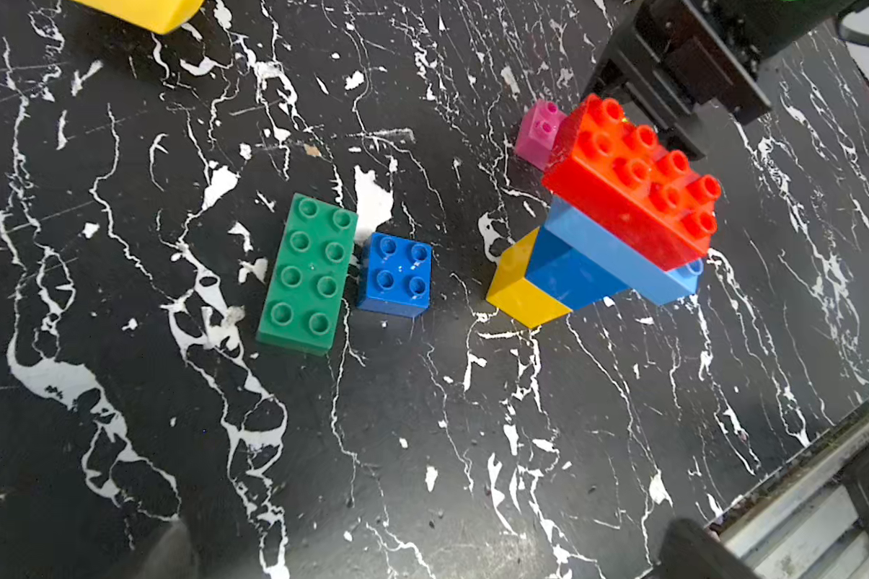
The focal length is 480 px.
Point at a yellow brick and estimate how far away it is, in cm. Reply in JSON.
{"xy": [515, 293], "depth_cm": 24.9}
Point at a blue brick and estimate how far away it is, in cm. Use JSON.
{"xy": [395, 270], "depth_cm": 23.1}
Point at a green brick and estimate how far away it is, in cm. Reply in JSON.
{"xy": [298, 324], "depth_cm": 20.6}
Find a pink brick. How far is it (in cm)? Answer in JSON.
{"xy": [544, 116], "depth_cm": 29.7}
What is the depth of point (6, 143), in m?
0.201
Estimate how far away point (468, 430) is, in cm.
24.1
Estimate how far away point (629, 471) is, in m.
0.272
